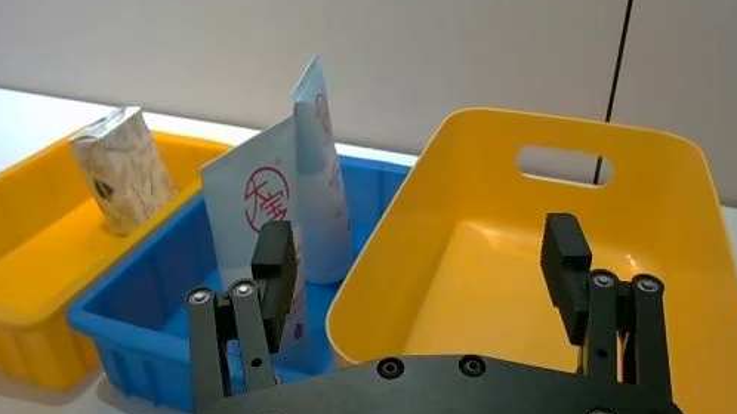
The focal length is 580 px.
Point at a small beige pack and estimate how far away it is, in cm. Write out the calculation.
Pixel: (122, 170)
Opposite edges: (89, 186), (159, 154)
Size in pixels = √((159 − 89)² + (186 − 154)²) = 77 px
Real size ≈ 6.2 cm
Depth = focal length × real size / size in pixels = 580 × 6.2 / 77 = 46.7 cm
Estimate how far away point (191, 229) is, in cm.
43.0
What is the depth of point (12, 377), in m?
0.381
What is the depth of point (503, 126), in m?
0.437
